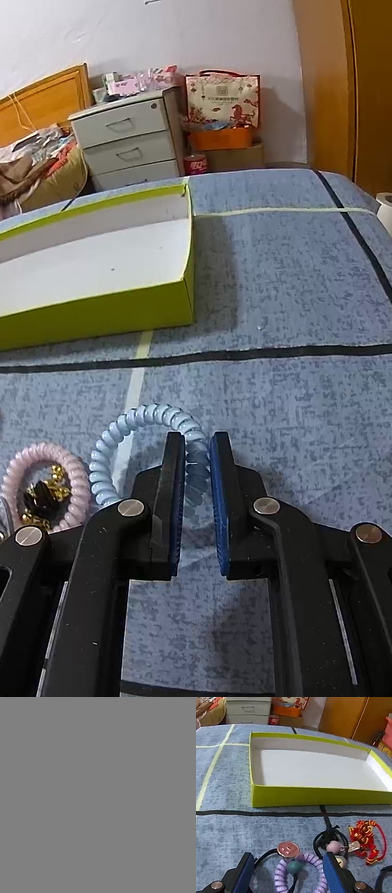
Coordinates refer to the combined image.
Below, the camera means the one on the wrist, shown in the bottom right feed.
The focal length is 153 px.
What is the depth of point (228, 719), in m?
1.05
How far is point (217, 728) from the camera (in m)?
0.30
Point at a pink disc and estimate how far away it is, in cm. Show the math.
Location: (289, 850)
Edges: (277, 850), (300, 850)
Apparent size = 300 - 277 = 23 px
Actual size ≈ 2.1 cm
Distance = focal length · actual size / apparent size = 153 · 2.1 / 23 = 14.0 cm
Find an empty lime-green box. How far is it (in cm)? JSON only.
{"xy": [325, 795], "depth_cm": 18.0}
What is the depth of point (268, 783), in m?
0.20
